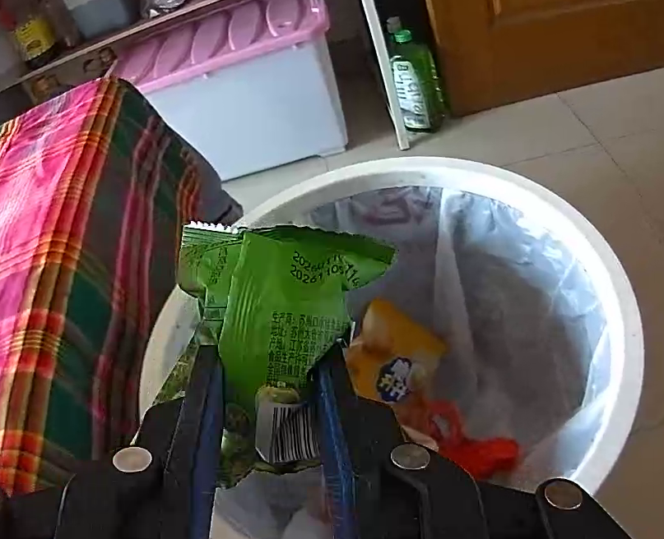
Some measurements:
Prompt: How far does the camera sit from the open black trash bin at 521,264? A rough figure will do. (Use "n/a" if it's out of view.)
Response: n/a

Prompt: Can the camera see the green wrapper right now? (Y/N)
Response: Y

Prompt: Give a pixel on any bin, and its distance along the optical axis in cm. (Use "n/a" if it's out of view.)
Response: 616,308, 20cm

